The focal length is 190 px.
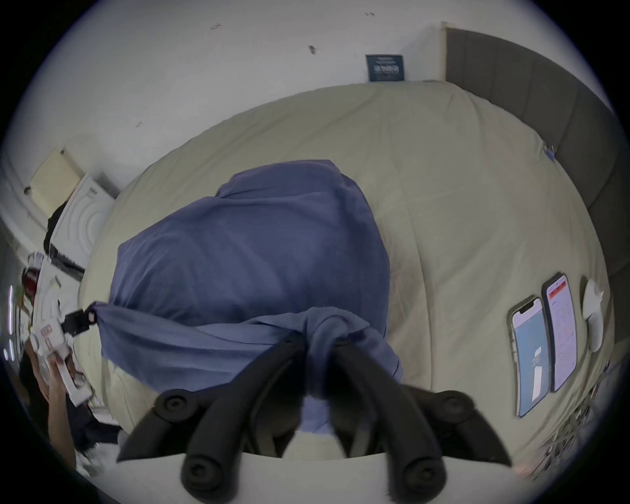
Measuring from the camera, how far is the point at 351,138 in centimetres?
29.7

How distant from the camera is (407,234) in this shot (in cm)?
19.5

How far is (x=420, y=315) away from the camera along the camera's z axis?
0.16 metres

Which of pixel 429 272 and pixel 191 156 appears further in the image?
pixel 191 156

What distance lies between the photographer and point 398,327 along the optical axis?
0.16m

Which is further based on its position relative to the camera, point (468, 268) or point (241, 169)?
point (241, 169)

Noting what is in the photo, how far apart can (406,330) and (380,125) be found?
14.33 inches

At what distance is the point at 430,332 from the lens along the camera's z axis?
0.481 feet

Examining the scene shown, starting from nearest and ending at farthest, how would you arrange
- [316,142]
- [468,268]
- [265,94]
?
[468,268] → [316,142] → [265,94]

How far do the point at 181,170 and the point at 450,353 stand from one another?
0.73 meters

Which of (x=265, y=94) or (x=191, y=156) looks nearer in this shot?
(x=191, y=156)

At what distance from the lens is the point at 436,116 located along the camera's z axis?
28.8cm

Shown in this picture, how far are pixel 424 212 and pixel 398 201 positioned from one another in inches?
1.41

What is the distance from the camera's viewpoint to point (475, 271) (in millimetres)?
156

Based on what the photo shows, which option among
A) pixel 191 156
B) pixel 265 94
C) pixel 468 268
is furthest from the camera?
pixel 265 94

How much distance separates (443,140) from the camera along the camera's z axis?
24.8 cm

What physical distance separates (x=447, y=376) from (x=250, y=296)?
220mm

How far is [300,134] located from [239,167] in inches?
5.75

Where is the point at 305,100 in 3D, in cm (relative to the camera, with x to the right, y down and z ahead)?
(-3.3, -50.1, 48.3)

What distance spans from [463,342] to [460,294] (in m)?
0.05

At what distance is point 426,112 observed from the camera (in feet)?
0.99

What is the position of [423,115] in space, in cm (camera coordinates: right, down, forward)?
(24.2, -30.4, 29.6)

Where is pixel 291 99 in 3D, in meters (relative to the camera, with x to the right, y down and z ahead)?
(-0.088, -0.569, 0.538)
